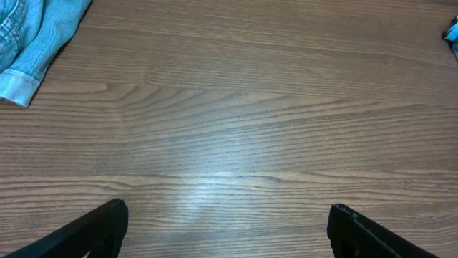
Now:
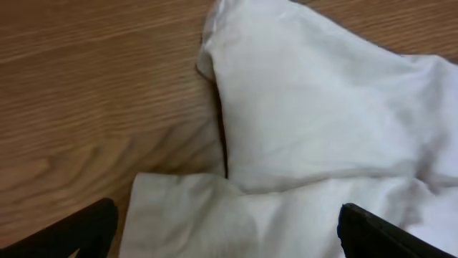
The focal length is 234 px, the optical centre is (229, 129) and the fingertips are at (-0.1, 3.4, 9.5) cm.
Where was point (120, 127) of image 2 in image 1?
[154, 80]
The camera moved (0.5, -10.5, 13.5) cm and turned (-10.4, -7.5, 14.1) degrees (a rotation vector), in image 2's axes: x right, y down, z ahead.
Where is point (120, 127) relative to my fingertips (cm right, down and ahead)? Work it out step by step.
In image 1: (154, 80)
Lens distortion: small
Corrected for the turn = (154, 80) rotated by (10.4, 7.5, -14.1) degrees = (169, 53)
Parallax in y = 53 - 127 = -74 px
Pixels from centre = 53 - 129 = -76 px
Depth = (focal length × move down - pixels from centre × move ahead) / parallax = (234 × (-10.5) - (-76) × 13.5) / (-74) = (-2457 - (-1026)) / (-74) = -1431 / (-74) = 19.3 cm
Right of the camera = (x - centre x) × depth / focal length = (120 - 229) × 19.3 / 234 = -9.0 cm
Down from the camera = (y - centre y) × depth / focal length = (127 - 129) × 19.3 / 234 = -0.2 cm
Offset = (right, down, depth) - fingertips = (-9.0, -0.2, 19.3) - (-0.1, 3.4, 9.5) = (-8.9, -3.6, 9.8) cm
Between the fingers? no
